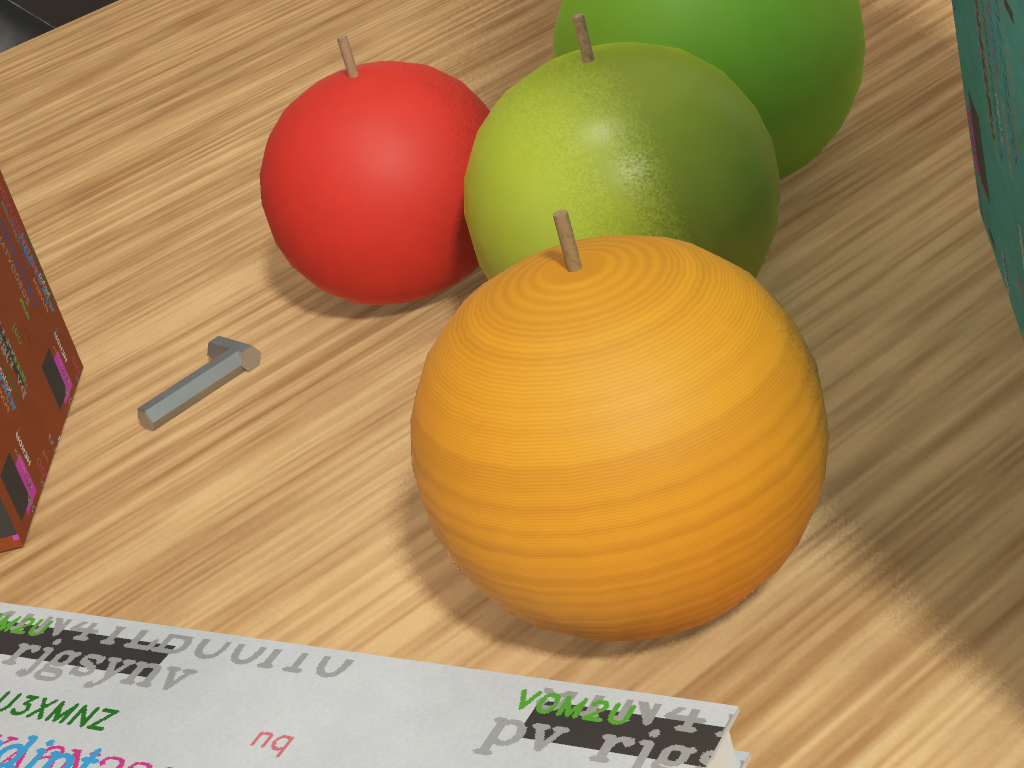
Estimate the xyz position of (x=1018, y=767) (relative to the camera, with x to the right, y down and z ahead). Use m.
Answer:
(0.075, 0.057, 0.265)

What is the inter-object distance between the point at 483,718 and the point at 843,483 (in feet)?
0.297

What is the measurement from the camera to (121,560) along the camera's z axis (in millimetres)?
380

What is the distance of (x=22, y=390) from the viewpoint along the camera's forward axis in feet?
1.371

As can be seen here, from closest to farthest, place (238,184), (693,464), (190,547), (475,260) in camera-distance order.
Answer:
(693,464), (190,547), (475,260), (238,184)

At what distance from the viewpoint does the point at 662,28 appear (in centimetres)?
41.7

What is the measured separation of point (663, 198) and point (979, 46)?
6.8cm

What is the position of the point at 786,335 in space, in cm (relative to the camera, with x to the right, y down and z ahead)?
(4.5, -0.8, 29.3)

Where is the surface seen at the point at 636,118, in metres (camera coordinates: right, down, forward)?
(0.025, -0.054, 0.366)

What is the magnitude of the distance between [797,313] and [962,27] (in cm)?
7.0

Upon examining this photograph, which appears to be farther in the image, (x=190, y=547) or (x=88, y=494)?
(x=88, y=494)

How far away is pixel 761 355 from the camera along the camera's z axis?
28.5 centimetres

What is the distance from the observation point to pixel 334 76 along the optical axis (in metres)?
0.440

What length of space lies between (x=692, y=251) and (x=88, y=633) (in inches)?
5.35

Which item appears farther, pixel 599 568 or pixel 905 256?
pixel 905 256

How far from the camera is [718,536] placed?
0.921 ft

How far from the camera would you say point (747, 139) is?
0.375 metres

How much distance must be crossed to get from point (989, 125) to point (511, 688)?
15.1cm

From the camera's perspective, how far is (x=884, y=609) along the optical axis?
30.4 centimetres

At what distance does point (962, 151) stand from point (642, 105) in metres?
0.118

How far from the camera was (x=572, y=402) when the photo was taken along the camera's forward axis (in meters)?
0.276

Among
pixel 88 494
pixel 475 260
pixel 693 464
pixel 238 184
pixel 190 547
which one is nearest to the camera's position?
pixel 693 464
